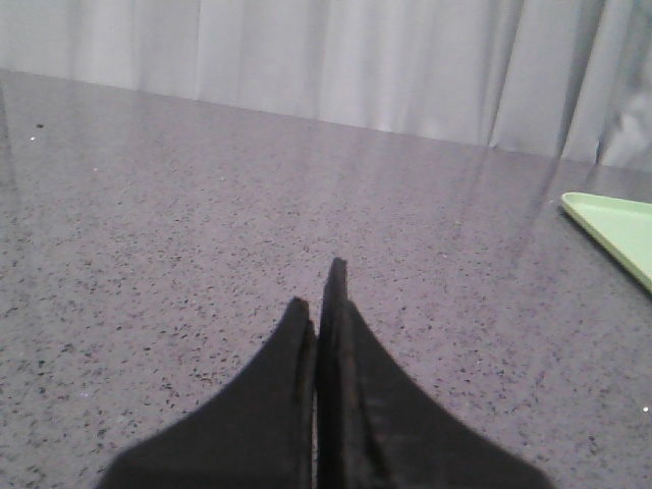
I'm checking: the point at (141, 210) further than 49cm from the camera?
no
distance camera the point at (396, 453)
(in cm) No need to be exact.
6
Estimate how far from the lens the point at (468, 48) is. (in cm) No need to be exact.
70
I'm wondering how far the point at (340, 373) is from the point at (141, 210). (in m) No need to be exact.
0.31
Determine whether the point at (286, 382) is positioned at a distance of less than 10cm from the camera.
yes
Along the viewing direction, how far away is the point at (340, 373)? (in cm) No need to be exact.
9
